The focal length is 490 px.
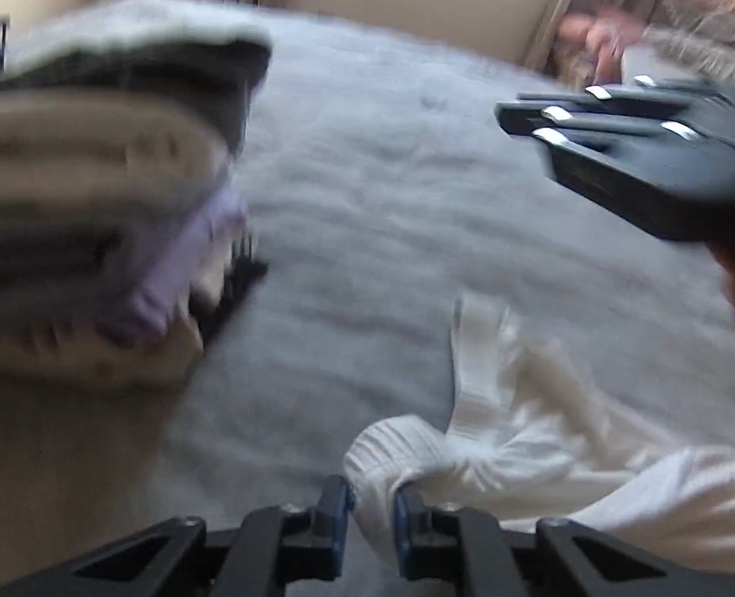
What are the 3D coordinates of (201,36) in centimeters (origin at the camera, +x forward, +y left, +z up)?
(18.2, 7.0, 11.6)

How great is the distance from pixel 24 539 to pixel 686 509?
287mm

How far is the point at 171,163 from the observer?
0.180m

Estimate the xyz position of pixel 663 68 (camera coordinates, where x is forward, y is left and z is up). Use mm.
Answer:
(826, -623, 519)

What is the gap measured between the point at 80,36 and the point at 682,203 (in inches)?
47.17

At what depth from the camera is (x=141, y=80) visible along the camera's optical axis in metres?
0.171

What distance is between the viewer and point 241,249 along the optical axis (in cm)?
30.5

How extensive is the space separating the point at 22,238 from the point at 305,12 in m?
2.430

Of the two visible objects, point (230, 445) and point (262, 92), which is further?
point (262, 92)

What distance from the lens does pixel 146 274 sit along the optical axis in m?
0.193

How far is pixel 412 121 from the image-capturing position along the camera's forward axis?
2.118 ft

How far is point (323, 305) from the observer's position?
31.1 centimetres

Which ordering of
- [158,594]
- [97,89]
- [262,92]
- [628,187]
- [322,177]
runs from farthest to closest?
[262,92] → [322,177] → [97,89] → [628,187] → [158,594]

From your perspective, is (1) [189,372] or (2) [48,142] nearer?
(2) [48,142]

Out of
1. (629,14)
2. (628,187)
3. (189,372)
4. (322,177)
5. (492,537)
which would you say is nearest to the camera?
(492,537)

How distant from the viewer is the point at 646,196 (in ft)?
0.447

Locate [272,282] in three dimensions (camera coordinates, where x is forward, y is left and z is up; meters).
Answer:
(0.318, 0.062, 0.011)

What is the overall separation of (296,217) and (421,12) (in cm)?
217.1

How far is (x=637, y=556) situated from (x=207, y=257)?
238 millimetres

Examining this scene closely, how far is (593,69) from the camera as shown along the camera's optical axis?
1.591 m

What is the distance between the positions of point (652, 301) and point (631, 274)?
0.131 ft

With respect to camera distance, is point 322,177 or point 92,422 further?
point 322,177

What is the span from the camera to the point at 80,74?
0.165m
